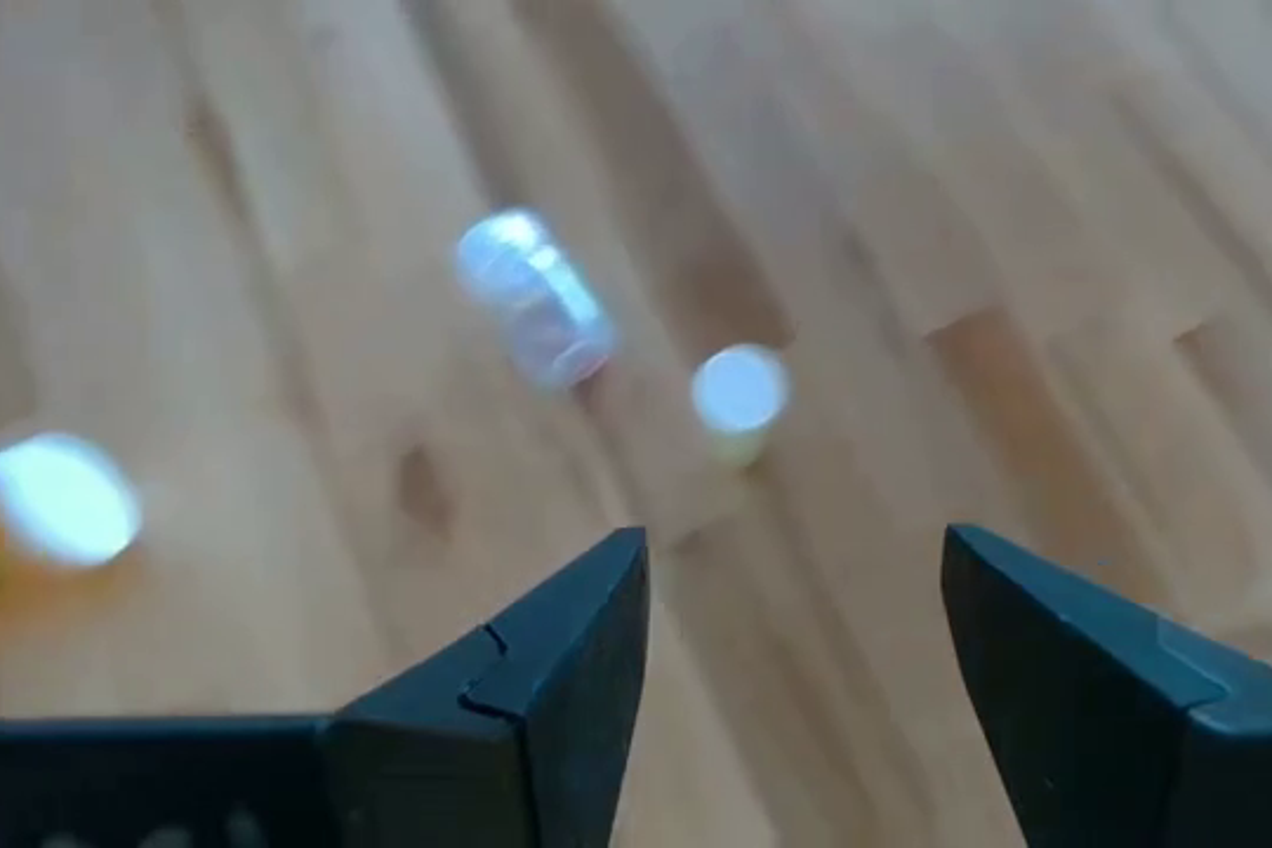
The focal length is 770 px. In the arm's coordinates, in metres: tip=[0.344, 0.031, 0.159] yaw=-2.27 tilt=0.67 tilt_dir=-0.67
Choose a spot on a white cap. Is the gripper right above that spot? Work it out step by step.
White cap: at (57, 491)
Where the gripper would land: (775, 624)
Error right in the picture ≈ -0.239 m
Error up in the picture ≈ 0.039 m
Picture right, in the arm's axes = (cos(yaw), sin(yaw)) = (cos(-2.27), sin(-2.27)) = (-0.644, -0.765)
Picture up, in the arm's axes = (-sin(yaw), cos(yaw)) = (0.765, -0.644)
Move = error right × picture right + error up × picture up = -0.239 × (-0.644, -0.765) + 0.039 × (0.765, -0.644) = (0.184, 0.158) m
Goal = tip + move = (0.344, 0.031) + (0.184, 0.158) = (0.528, 0.189) m
Length of the move = √(0.184² + 0.158²) = 0.243 m
Lined up (within 0.02 m)? 0.243 ≥ 0.02, so no
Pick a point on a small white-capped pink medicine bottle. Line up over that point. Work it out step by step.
Small white-capped pink medicine bottle: at (519, 274)
Where the gripper would land: (775, 624)
Error right in the picture ≈ -0.093 m
Error up in the picture ≈ 0.119 m
Picture right, in the arm's axes = (cos(yaw), sin(yaw)) = (cos(-2.27), sin(-2.27)) = (-0.644, -0.765)
Picture up, in the arm's axes = (-sin(yaw), cos(yaw)) = (0.765, -0.644)
Move = error right × picture right + error up × picture up = -0.093 × (-0.644, -0.765) + 0.119 × (0.765, -0.644) = (0.151, -0.005) m
Goal = tip + move = (0.344, 0.031) + (0.151, -0.005) = (0.495, 0.026) m
Length of the move = √(0.151² + (-0.005)²) = 0.151 m
Lined up already (within 0.02 m)? 0.151 ≥ 0.02, so no
